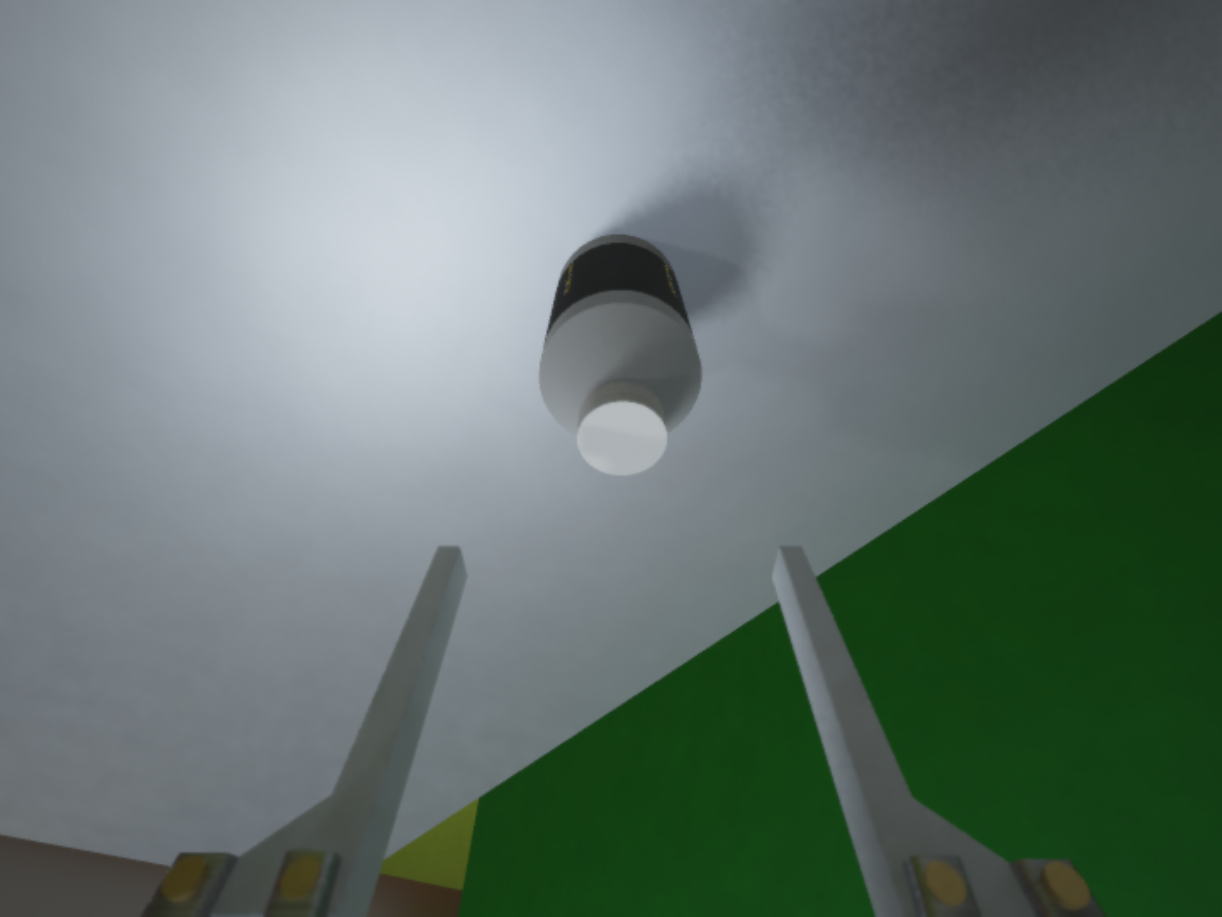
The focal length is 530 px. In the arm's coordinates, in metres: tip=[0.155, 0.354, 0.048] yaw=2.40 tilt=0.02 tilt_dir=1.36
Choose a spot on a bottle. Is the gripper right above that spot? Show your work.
Bottle: pixel (620, 354)
Going straight down, the gripper lands at: (616, 414)
Offset right in the picture ≈ 0.001 m
Offset up in the picture ≈ 0.011 m
Picture right, in the arm's axes = (cos(yaw), sin(yaw)) = (cos(2.40), sin(2.40)) = (-0.737, 0.675)
Picture up, in the arm's axes = (-sin(yaw), cos(yaw)) = (-0.675, -0.737)
Move = offset right × picture right + offset up × picture up = 0.001 × (-0.737, 0.675) + 0.011 × (-0.675, -0.737) = (-0.008, -0.007) m
Goal = tip + move = (0.155, 0.354) + (-0.008, -0.007) = (0.147, 0.347) m
Length of the move = √((-0.008)² + (-0.007)²) = 0.011 m
Lined up (within 0.02 m)? 0.011 < 0.02, so yes
